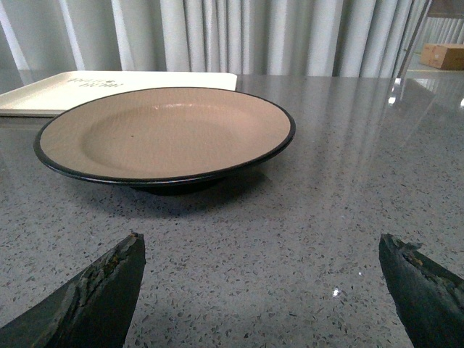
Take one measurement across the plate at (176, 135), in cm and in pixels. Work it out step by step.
Real size ~ 21.0 cm
Edges: (34, 145), (294, 129)
Size in the image = sqrt((294 - 34)**2 + (145 - 129)**2) = 260 px
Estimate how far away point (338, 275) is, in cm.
17.3
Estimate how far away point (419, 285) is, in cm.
8.1
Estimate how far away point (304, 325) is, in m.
0.146
